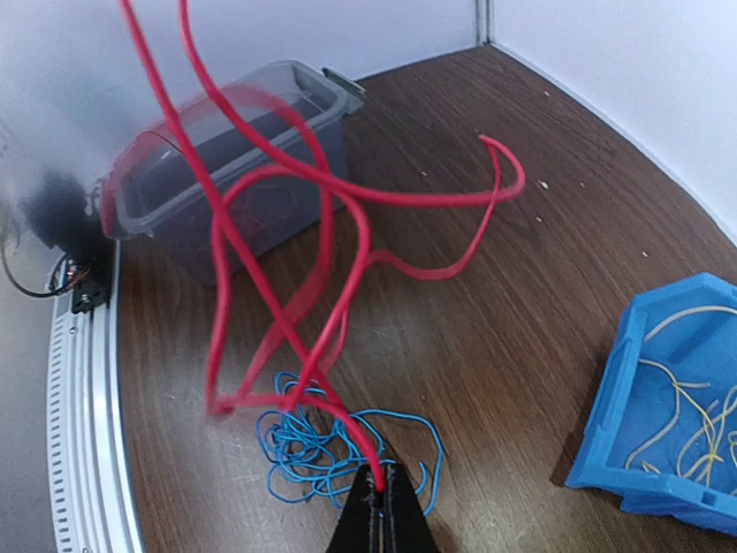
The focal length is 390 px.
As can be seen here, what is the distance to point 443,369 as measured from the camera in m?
0.32

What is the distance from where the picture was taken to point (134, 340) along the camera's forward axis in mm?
379

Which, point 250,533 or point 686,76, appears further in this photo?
point 686,76

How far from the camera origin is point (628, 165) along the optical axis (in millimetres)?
411

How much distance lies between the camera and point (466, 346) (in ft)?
1.06

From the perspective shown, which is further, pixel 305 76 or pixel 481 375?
pixel 305 76

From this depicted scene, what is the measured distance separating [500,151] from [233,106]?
0.33 metres

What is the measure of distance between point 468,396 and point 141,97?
0.64 m

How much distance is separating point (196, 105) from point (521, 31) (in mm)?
557

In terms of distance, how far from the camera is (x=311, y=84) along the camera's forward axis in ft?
1.26

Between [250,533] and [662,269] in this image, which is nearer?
[250,533]

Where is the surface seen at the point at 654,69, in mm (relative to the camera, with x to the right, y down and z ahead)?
(361, -263, 365)

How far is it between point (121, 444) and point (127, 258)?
252 mm

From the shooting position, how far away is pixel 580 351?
0.30 m

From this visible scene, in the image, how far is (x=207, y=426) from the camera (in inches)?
12.38

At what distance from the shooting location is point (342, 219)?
427 millimetres

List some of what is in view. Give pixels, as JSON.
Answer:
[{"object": "red cable", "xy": [335, 317]}]

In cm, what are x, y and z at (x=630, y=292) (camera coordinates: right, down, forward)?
(24.8, 1.7, 32.2)
